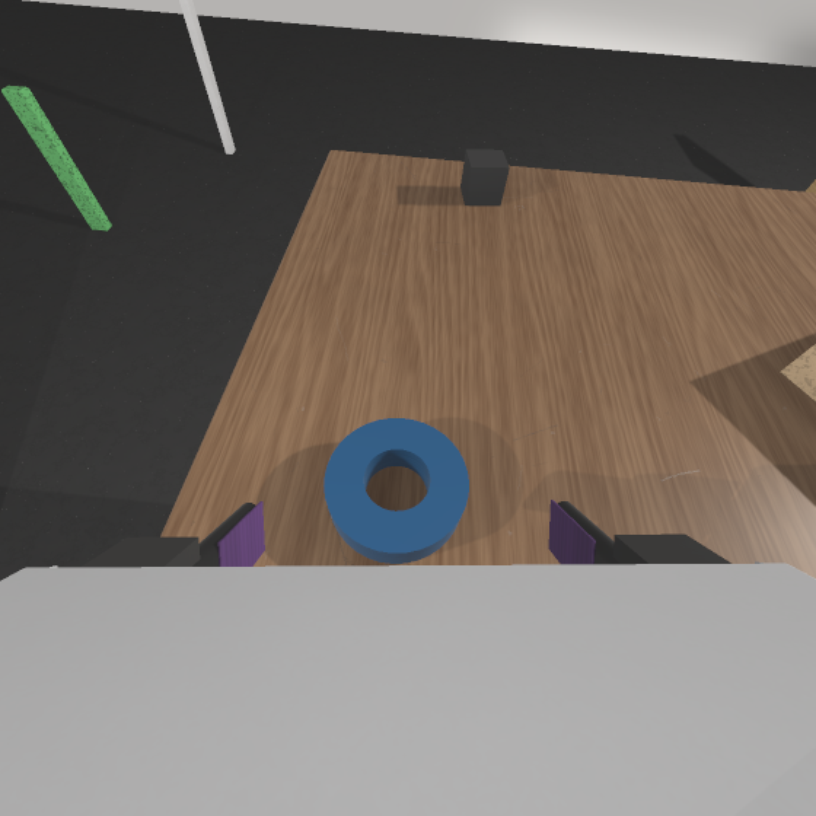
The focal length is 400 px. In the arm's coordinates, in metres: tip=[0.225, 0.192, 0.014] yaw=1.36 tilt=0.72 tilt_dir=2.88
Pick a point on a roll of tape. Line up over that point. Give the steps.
Roll of tape: at (389, 528)
Where the gripper would land if lowered straight down: (400, 573)
Gap right in the picture ≈ -0.005 m
Gap up in the picture ≈ 0.015 m
Picture right, in the arm's axes = (cos(yaw), sin(yaw)) = (cos(1.36), sin(1.36)) = (0.209, 0.978)
Picture up, in the arm's axes = (-sin(yaw), cos(yaw)) = (-0.978, 0.209)
Move = gap right × picture right + gap up × picture up = -0.005 × (0.209, 0.978) + 0.015 × (-0.978, 0.209) = (-0.016, -0.002) m
Target = tip + move = (0.225, 0.192) + (-0.016, -0.002) = (0.209, 0.190) m
Distance to move = √((-0.016)² + (-0.002)²) = 0.016 m
Already lined up (within 0.02 m)? 0.016 < 0.02, so yes
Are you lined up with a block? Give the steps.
Block: at (484, 177)
Where the gripper would land if lowered straight down: (400, 573)
Gap right in the picture ≈ 0.073 m
Gap up in the picture ≈ 0.320 m
Picture right, in the arm's axes = (cos(yaw), sin(yaw)) = (cos(1.36), sin(1.36)) = (0.209, 0.978)
Picture up, in the arm's axes = (-sin(yaw), cos(yaw)) = (-0.978, 0.209)
Move = gap right × picture right + gap up × picture up = 0.073 × (0.209, 0.978) + 0.320 × (-0.978, 0.209) = (-0.298, 0.138) m
Target = tip + move = (0.225, 0.192) + (-0.298, 0.138) = (-0.073, 0.330) m
Distance to move = √((-0.298)² + 0.138²) = 0.328 m
Lined up (within 0.02 m)? 0.328 ≥ 0.02, so no
